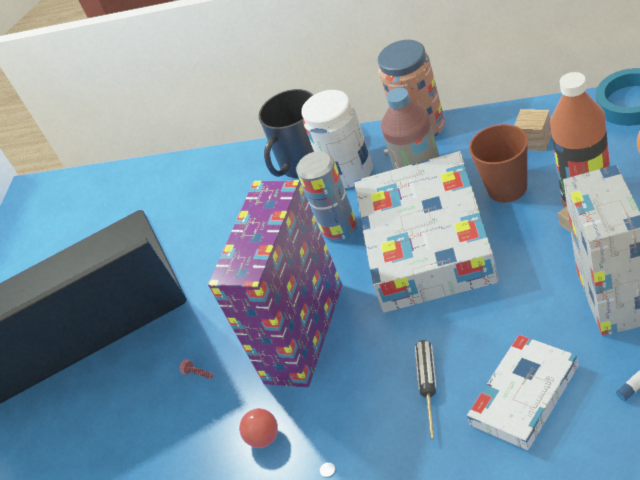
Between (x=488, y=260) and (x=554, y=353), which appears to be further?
(x=488, y=260)

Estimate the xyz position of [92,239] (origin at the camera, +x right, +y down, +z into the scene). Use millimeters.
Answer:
(-360, -1, 1532)

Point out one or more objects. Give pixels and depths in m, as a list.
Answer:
- ball (258, 428): 1.152 m
- bolt (190, 368): 1.288 m

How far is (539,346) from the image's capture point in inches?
44.98

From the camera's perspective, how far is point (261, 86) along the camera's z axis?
5.711ft

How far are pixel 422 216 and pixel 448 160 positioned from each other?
109mm

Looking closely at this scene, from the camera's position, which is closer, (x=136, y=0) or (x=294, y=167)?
(x=294, y=167)

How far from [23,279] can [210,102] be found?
1.606ft

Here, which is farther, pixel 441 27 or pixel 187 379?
pixel 441 27

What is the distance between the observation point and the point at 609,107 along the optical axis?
1.385 m

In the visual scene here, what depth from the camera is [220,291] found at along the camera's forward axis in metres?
1.114

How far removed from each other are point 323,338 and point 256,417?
6.27 inches

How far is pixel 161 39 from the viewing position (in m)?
1.687

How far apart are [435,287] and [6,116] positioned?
2603 millimetres

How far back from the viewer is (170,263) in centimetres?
146.0

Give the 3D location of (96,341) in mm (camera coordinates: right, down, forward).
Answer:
(-312, 142, 1350)

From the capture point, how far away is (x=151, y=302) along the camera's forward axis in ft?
4.380

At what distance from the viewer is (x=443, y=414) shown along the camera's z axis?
1.143 m
